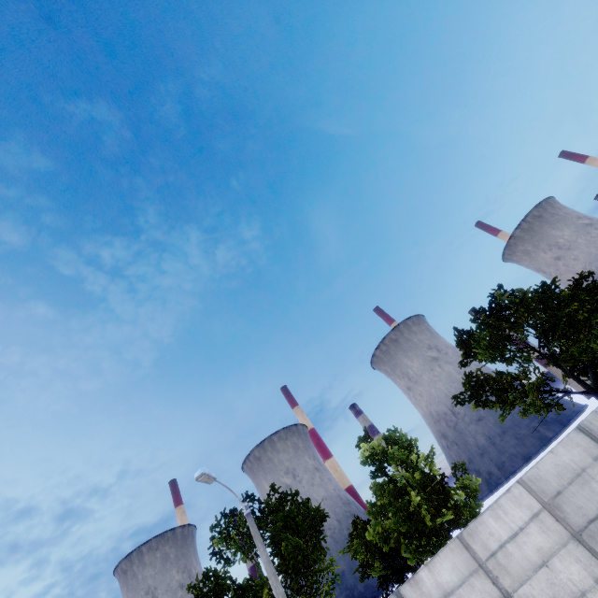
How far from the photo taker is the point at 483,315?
15.6m

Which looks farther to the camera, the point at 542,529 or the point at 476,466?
the point at 476,466

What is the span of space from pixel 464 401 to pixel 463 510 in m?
5.21

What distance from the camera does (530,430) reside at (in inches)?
2534

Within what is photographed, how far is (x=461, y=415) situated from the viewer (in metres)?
75.0

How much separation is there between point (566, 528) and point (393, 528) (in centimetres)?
550

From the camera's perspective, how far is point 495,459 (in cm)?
6556

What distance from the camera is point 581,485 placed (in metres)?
10.0

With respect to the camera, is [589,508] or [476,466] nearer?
[589,508]

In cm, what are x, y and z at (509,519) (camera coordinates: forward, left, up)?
(1026, -723, -758)

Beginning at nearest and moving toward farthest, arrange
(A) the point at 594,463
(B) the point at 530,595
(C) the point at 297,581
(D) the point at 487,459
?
(B) the point at 530,595
(A) the point at 594,463
(C) the point at 297,581
(D) the point at 487,459

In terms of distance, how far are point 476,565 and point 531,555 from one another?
1707 mm

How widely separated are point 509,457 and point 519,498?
2768 inches

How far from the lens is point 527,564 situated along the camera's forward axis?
9.59 m

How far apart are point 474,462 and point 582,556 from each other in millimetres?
74418

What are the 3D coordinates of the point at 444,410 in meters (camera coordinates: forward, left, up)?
(78.75, -38.27, -29.41)

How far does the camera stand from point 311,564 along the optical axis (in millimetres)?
15047

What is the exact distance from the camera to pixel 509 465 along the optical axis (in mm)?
63062

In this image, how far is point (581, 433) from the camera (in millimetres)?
10672

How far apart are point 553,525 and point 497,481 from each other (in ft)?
234

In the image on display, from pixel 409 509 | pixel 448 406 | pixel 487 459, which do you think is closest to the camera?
pixel 409 509

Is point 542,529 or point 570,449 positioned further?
point 570,449

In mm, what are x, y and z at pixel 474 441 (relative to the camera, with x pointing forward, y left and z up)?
(70500, -41309, -33598)
